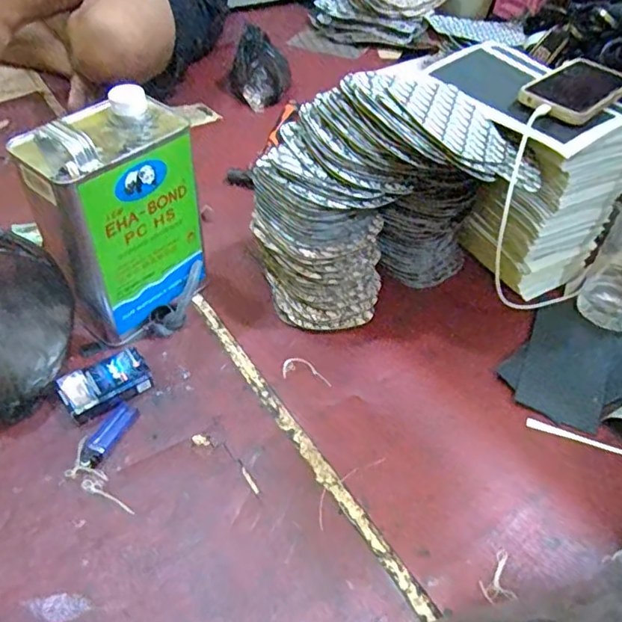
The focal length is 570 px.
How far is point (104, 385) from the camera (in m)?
0.635
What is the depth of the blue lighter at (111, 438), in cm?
60.8
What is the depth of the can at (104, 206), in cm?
66.1
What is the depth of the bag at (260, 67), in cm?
113.6
